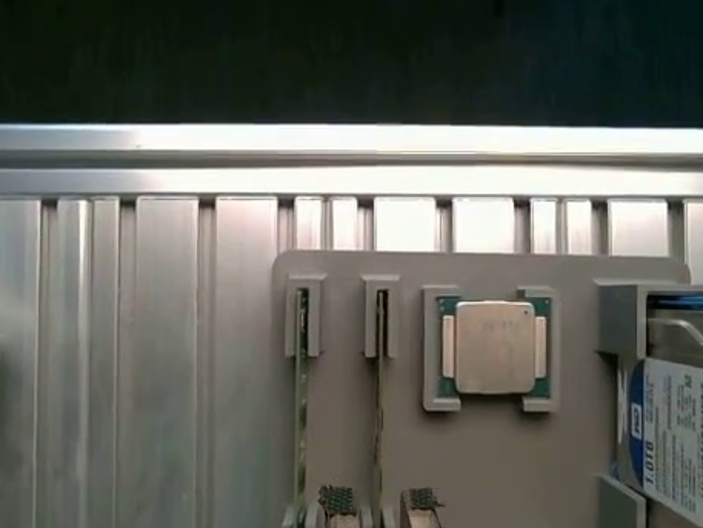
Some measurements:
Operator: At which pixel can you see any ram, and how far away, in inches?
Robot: column 379, row 427, 11.1 inches
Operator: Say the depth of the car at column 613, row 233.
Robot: not in this picture
